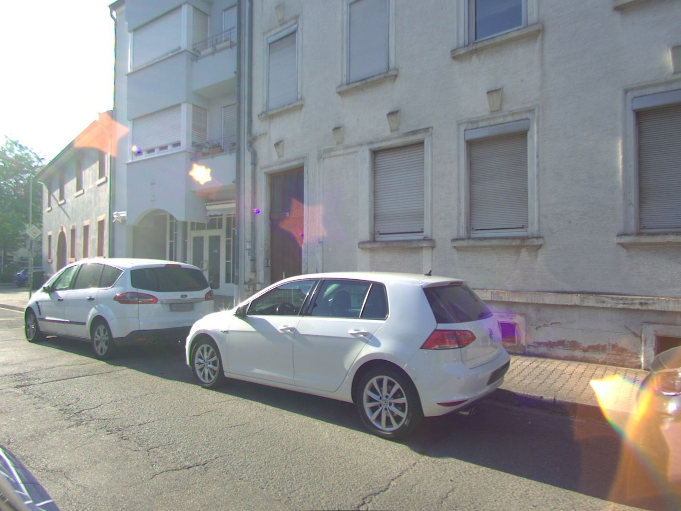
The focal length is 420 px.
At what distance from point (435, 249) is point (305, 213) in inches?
125

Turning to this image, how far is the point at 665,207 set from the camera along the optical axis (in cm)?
560

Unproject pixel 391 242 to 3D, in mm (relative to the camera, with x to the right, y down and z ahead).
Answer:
(969, -231, 7966)

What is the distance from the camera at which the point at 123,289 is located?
6.65 meters

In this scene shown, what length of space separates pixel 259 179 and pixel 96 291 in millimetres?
4594

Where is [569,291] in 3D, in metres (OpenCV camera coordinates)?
(3.31, 0.50, 6.09)

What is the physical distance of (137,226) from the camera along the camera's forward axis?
15.9 m

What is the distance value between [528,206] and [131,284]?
6341 millimetres

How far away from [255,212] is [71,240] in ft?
49.8

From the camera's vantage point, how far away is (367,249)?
8.39m

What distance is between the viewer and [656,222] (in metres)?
5.68

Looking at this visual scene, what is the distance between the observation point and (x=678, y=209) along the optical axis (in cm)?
553

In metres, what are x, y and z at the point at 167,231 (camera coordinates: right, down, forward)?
(-6.18, -0.86, 15.30)

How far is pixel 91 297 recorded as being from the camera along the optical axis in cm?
707

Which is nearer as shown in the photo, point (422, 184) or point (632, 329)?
point (632, 329)

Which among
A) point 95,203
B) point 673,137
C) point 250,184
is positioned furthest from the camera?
point 95,203

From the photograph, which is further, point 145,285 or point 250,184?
point 250,184

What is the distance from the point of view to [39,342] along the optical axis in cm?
812

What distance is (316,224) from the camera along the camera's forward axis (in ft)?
30.1

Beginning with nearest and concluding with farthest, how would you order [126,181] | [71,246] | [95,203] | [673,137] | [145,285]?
[673,137]
[145,285]
[126,181]
[95,203]
[71,246]

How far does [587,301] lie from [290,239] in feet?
20.5

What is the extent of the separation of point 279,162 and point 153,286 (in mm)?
4425

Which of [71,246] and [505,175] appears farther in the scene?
[71,246]
